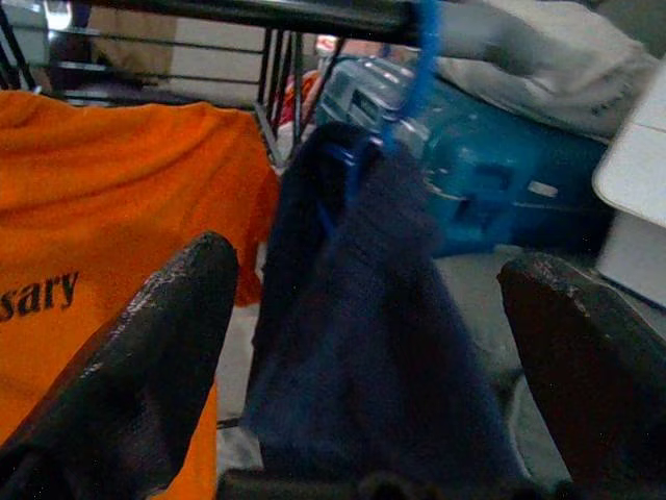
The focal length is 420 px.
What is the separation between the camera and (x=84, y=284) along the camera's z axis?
0.280m

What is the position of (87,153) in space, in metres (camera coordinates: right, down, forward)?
(-0.154, -0.057, 0.266)

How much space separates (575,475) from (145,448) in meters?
0.076

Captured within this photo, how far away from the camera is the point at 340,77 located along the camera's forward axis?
2.839 ft

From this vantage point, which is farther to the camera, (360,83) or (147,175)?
(360,83)

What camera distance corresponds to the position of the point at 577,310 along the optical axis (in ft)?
0.249

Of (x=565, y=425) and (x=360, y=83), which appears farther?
(x=360, y=83)

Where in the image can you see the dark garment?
[375, 345]

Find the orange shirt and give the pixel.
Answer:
[105, 271]

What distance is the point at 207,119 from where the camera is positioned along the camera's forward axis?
0.304m

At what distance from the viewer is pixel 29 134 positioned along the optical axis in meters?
0.244

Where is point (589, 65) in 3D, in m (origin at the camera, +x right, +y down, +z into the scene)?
(0.333, -0.233, 0.548)

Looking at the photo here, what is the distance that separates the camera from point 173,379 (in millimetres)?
70

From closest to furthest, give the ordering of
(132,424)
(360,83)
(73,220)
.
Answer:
(132,424)
(73,220)
(360,83)

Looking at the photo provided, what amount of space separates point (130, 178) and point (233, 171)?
7.5 cm

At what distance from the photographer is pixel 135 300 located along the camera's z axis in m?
0.072

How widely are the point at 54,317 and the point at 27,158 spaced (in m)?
0.101

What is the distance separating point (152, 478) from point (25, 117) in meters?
0.251

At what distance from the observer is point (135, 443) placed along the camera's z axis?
0.063m
